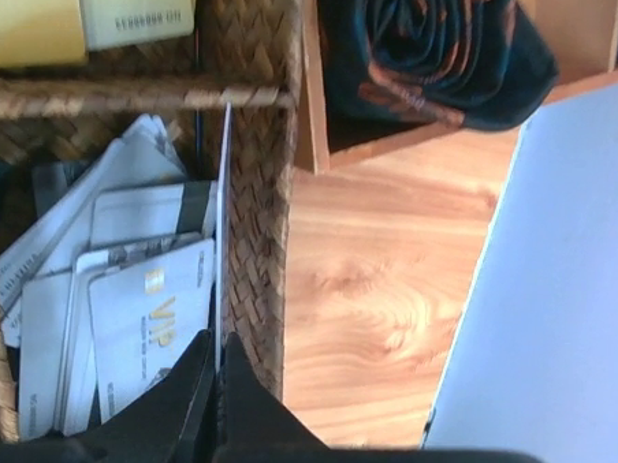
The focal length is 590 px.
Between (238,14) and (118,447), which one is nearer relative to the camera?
(118,447)

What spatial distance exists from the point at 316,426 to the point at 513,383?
0.503 ft

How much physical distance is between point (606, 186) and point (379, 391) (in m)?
0.186

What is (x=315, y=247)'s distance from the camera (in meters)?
0.305

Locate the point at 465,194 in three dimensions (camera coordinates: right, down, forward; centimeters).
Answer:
(8.9, -2.1, 35.5)

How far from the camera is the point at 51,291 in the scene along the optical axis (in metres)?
0.205

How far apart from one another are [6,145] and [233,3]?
3.78 inches

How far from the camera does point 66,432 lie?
23.8 cm

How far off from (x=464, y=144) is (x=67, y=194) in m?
0.223

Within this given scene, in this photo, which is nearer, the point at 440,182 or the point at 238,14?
the point at 238,14

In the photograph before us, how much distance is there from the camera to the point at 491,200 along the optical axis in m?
0.368

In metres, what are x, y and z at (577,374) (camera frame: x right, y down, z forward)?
(0.168, 0.091, 0.385)

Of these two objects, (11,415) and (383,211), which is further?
(383,211)

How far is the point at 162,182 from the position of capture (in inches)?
8.63

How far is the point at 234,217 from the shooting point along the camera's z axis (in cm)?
22.4

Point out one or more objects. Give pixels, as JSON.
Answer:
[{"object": "brown woven basket", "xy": [256, 78]}, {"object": "pale credit card", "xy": [226, 215]}]

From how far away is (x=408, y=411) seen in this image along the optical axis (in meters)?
0.393

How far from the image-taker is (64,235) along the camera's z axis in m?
0.201
